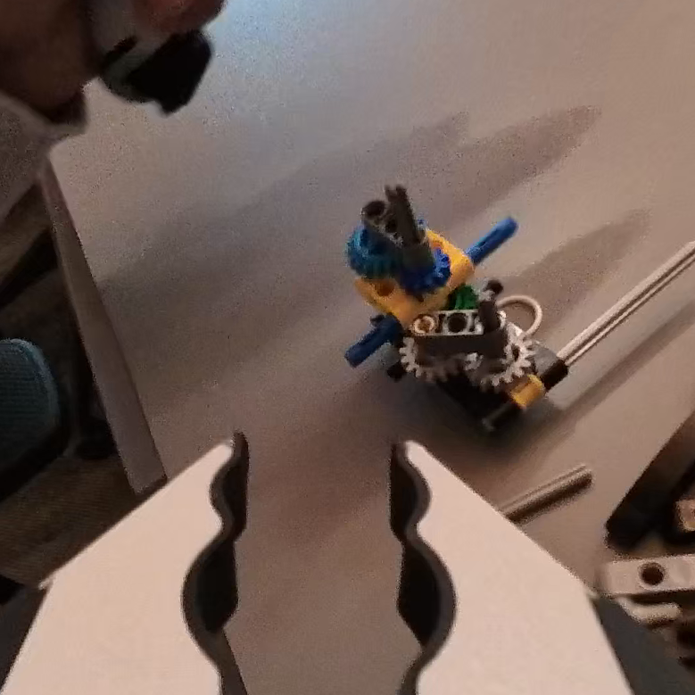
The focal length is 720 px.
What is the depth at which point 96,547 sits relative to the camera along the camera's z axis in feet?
0.31

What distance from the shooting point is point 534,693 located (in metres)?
0.07

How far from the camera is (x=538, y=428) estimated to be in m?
0.20

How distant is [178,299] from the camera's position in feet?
0.89

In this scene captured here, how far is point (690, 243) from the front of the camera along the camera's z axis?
200mm

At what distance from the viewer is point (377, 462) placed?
20.4cm
